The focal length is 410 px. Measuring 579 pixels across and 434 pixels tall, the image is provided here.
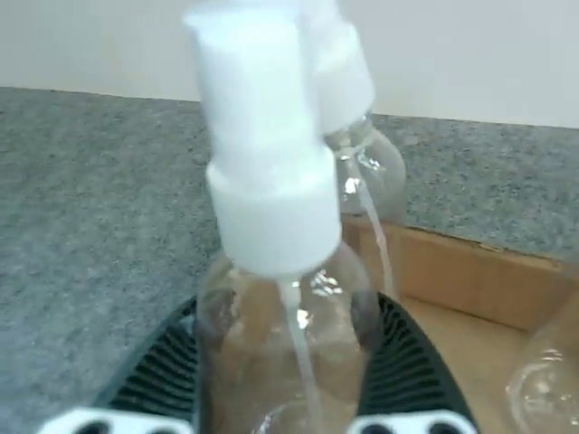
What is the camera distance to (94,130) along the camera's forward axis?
0.317 meters

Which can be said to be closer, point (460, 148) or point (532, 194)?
point (532, 194)

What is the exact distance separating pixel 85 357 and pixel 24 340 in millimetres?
36

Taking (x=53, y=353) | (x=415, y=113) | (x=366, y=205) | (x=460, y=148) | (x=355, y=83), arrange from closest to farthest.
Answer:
(x=355, y=83), (x=366, y=205), (x=53, y=353), (x=460, y=148), (x=415, y=113)

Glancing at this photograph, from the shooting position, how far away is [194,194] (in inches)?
9.92

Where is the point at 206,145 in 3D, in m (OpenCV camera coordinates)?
(-0.065, -0.051, 0.286)

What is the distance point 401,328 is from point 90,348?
150 millimetres

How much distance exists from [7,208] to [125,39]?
0.155 meters

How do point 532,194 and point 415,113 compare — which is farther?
point 415,113

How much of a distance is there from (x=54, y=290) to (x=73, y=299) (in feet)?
0.047

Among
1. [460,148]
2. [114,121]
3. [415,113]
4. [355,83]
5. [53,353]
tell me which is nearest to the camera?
[355,83]

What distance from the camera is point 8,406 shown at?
17.1cm

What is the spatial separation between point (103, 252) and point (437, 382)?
198 mm

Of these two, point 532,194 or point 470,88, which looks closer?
point 532,194

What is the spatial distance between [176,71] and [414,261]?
25.4cm

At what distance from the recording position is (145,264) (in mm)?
218

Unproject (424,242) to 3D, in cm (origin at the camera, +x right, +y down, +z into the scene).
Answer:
(4.9, 1.0, 15.9)

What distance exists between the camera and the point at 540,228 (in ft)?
0.668

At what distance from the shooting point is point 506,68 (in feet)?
0.819

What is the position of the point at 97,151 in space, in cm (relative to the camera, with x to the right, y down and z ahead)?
(-14.6, -4.8, 29.6)

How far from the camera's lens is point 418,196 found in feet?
0.748

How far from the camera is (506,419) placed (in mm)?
145

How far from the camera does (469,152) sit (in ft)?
0.815
